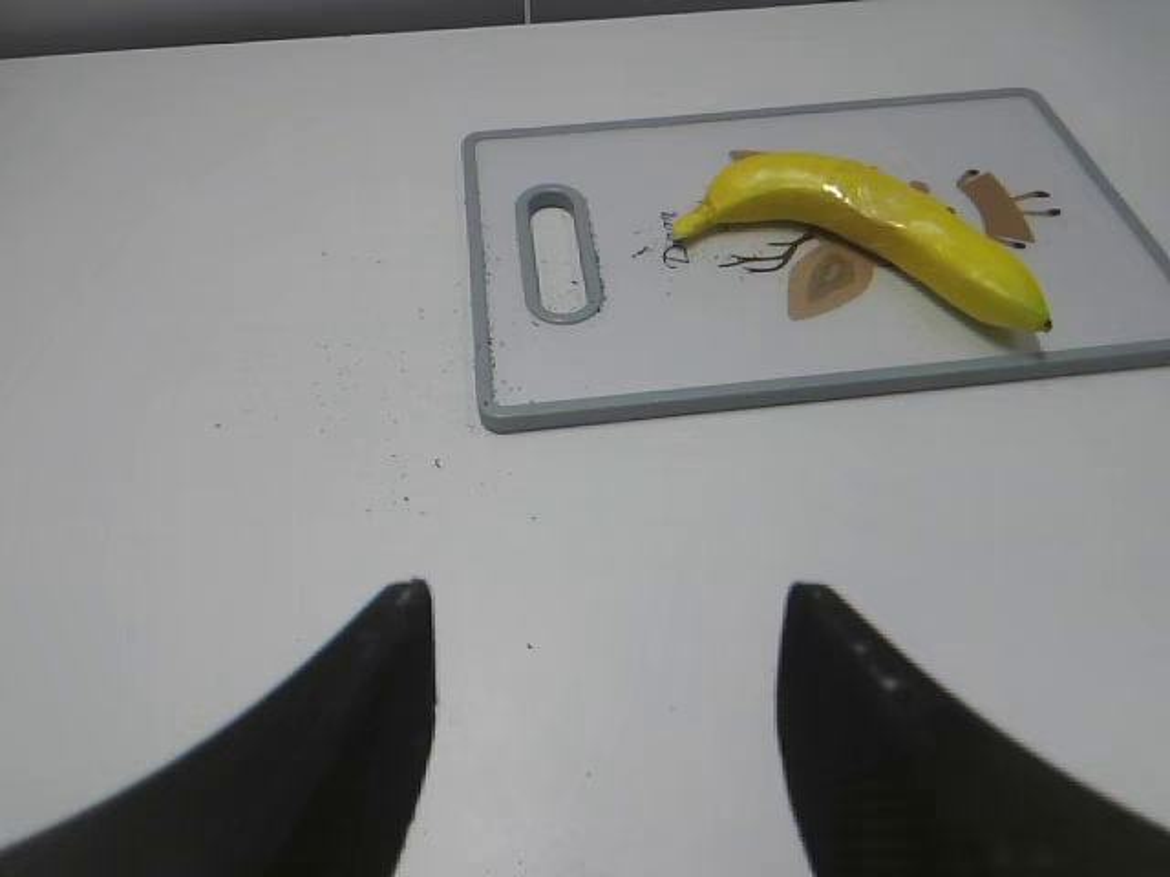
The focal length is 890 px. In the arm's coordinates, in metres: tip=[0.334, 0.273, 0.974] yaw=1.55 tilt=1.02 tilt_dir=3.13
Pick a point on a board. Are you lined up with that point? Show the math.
Board: at (823, 388)
Going straight down, the gripper lands: below the picture
Offset right in the picture ≈ 0.101 m
Offset up in the picture ≈ 0.219 m
Picture right, in the arm's axes = (cos(yaw), sin(yaw)) = (cos(1.55), sin(1.55)) = (0.021, 1.000)
Picture up, in the arm's axes = (-sin(yaw), cos(yaw)) = (-1.000, 0.021)
Move = offset right × picture right + offset up × picture up = 0.101 × (0.021, 1.000) + 0.219 × (-1.000, 0.021) = (-0.217, 0.106) m
New position = tip + move = (0.334, 0.273) + (-0.217, 0.106) = (0.117, 0.379) m
Length of the move = √((-0.217)² + 0.106²) = 0.242 m
Lined up (within 0.02 m)? 0.242 ≥ 0.02, so no
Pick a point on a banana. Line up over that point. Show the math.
Banana: at (878, 220)
Going straight down, the gripper lands: below the picture
Offset right in the picture ≈ 0.137 m
Offset up in the picture ≈ 0.305 m
Picture right, in the arm's axes = (cos(yaw), sin(yaw)) = (cos(1.55), sin(1.55)) = (0.021, 1.000)
Picture up, in the arm's axes = (-sin(yaw), cos(yaw)) = (-1.000, 0.021)
Move = offset right × picture right + offset up × picture up = 0.137 × (0.021, 1.000) + 0.305 × (-1.000, 0.021) = (-0.302, 0.143) m
New position = tip + move = (0.334, 0.273) + (-0.302, 0.143) = (0.032, 0.416) m
Length of the move = √((-0.302)² + 0.143²) = 0.334 m
Lined up before moving (within 0.02 m)? 0.334 ≥ 0.02, so no
